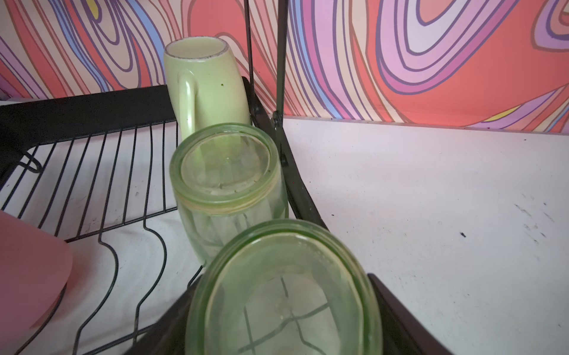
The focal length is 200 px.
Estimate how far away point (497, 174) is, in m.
0.282
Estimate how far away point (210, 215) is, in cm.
10.0
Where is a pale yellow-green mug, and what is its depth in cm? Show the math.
Pixel: (209, 92)
Endpoints: (168, 92), (240, 76)
Span in the image = √((240 - 168)² + (92 - 76)²) = 74 px
Real span ≈ 6.9 cm
Depth = focal length × real span / span in the image = 200 × 6.9 / 74 = 18.6 cm
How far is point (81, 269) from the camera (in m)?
0.162
